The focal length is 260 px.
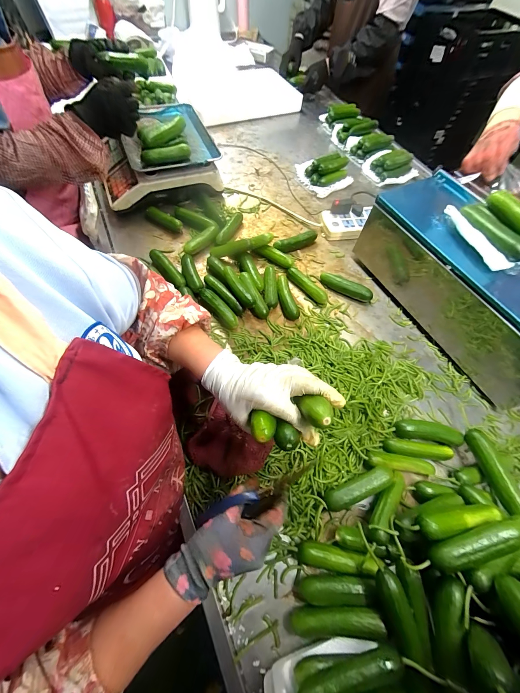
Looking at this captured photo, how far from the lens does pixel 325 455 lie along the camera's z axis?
1.457ft

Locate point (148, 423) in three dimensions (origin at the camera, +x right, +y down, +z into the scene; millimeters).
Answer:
(-112, 77, 258)

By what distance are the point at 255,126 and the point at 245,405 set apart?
1122mm

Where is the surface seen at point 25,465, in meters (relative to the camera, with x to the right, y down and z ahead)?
(-0.146, 0.074, 0.160)

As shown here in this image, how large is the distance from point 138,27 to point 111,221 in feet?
3.54

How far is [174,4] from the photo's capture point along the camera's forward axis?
111.9cm

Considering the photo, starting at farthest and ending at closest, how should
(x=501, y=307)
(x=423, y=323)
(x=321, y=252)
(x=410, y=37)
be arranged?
1. (x=410, y=37)
2. (x=321, y=252)
3. (x=423, y=323)
4. (x=501, y=307)

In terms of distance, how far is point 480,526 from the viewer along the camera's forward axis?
0.34 metres

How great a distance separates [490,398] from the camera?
0.52m

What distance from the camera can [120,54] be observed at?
1.952 ft

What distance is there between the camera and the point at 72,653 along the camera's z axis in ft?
0.77

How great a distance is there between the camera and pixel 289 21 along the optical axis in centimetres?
144.3

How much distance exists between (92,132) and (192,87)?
100.7 centimetres

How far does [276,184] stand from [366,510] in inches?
35.47

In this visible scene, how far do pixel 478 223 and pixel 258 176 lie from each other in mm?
637

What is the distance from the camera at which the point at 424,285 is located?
2.134ft

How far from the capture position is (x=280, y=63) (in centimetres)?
108.3

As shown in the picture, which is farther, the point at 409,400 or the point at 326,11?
the point at 326,11

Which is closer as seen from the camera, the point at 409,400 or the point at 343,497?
the point at 343,497

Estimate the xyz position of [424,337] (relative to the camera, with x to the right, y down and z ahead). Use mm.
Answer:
(378, -20, 587)

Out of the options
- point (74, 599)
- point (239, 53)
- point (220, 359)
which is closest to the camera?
point (74, 599)

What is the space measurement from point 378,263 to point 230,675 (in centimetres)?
79.2

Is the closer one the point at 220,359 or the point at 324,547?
the point at 220,359
